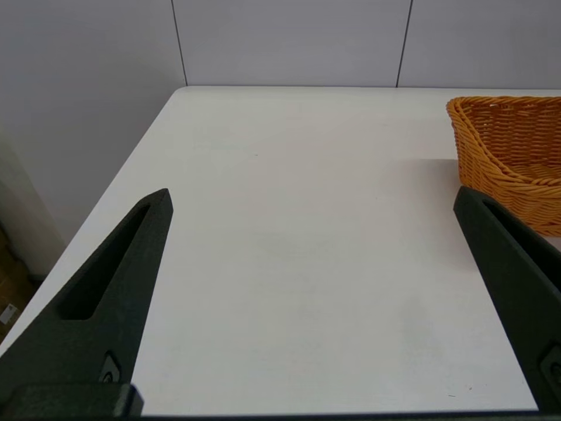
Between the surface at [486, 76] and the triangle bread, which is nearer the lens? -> I can't tell, because I don't see any triangle bread.
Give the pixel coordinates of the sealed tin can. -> I don't see a sealed tin can.
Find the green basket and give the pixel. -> No green basket in view, so I can't say.
